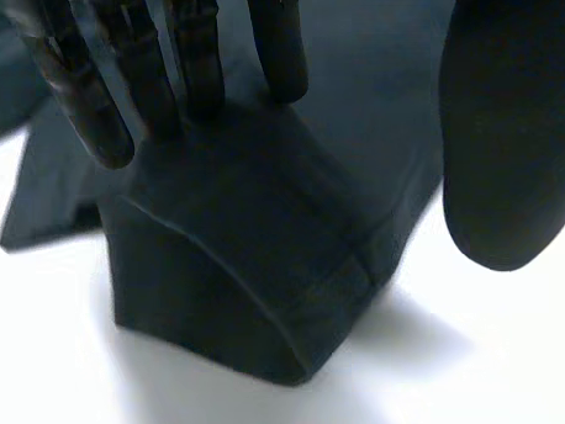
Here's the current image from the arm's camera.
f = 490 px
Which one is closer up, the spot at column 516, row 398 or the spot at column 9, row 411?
spot at column 516, row 398
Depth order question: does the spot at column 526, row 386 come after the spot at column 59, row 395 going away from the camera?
No.
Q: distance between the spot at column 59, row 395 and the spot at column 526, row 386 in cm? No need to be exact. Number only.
15
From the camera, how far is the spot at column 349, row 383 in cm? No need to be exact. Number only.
15
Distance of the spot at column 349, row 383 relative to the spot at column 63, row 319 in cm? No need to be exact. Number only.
12
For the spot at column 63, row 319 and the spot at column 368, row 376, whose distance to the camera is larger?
spot at column 63, row 319
